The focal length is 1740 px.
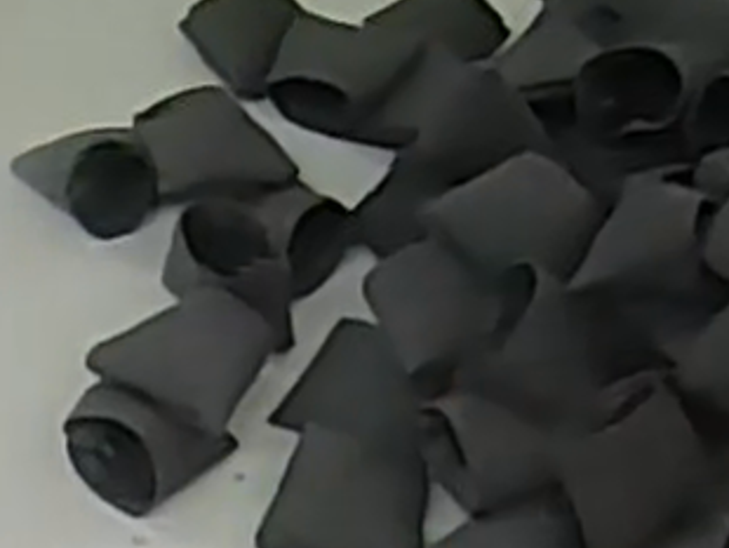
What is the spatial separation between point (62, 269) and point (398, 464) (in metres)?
0.120

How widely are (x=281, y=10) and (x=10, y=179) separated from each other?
0.340 feet

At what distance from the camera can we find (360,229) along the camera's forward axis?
1.685 ft

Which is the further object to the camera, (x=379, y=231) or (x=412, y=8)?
(x=412, y=8)

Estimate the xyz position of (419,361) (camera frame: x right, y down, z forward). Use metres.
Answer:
(0.014, 0.023, 0.461)

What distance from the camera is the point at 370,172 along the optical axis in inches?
20.79

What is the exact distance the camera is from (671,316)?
0.470 meters

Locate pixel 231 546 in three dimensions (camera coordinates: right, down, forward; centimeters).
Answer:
(-3.5, 7.3, 46.4)

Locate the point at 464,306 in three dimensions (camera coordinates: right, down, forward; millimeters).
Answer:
(27, 9, 470)

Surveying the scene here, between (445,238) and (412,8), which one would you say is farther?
(412,8)

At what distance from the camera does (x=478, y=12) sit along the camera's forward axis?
573 millimetres

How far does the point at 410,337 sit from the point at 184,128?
0.104 meters

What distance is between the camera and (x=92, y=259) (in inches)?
20.16

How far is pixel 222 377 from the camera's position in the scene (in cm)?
46.3

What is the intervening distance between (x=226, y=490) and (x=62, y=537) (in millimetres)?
47

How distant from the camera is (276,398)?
0.492 metres

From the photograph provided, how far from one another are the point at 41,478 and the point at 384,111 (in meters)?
0.155

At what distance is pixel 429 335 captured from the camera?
0.464m

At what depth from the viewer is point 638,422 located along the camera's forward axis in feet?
1.451

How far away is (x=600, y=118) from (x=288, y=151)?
0.309ft

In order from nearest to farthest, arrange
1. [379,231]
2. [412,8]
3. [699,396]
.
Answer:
[699,396] < [379,231] < [412,8]

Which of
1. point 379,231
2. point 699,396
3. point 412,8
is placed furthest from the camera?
point 412,8

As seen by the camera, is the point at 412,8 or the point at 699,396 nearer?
the point at 699,396
